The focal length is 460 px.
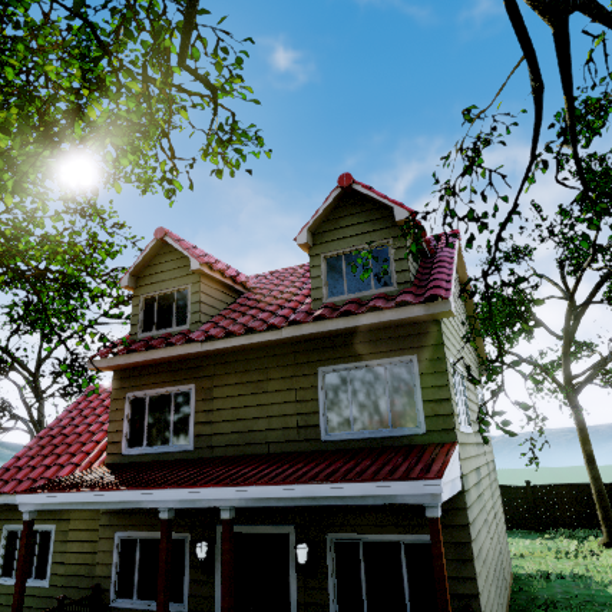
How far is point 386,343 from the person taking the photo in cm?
872

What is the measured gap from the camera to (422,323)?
8524 mm

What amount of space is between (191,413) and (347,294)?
14.2 ft

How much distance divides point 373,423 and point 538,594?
7.89 meters

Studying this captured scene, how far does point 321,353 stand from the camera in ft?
30.4

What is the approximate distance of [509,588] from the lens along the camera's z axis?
38.9ft

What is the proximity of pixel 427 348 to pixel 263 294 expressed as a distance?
5171 millimetres

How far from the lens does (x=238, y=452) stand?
948cm

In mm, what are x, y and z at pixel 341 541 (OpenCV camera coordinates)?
(655, 4178, 8163)

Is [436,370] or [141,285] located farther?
[141,285]

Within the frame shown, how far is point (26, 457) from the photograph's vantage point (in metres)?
13.8

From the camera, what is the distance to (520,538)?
1872 cm

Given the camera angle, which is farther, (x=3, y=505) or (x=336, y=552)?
(x=3, y=505)

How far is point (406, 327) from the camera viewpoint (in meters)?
8.63

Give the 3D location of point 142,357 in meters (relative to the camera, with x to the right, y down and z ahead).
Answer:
(-3.69, 1.18, 10.62)

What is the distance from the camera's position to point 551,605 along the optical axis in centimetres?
1088

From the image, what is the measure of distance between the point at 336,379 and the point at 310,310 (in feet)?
4.99

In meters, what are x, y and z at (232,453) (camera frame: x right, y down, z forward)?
(-1.48, 3.04, 9.53)

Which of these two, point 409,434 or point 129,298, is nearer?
point 409,434

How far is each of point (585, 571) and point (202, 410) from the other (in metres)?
12.5

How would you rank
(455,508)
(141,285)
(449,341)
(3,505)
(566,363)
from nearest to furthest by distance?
(455,508)
(449,341)
(141,285)
(3,505)
(566,363)

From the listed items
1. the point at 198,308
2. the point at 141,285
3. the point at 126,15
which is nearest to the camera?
the point at 126,15

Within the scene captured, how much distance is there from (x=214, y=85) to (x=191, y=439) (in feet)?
24.1
